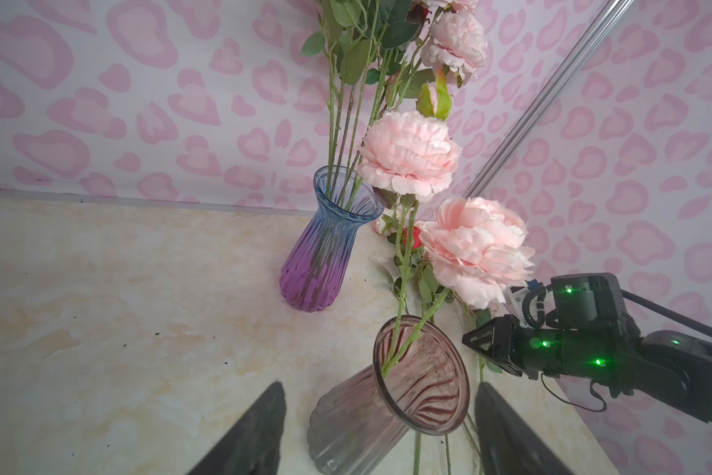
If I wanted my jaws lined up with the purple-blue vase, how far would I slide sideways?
Left 3.5 inches.

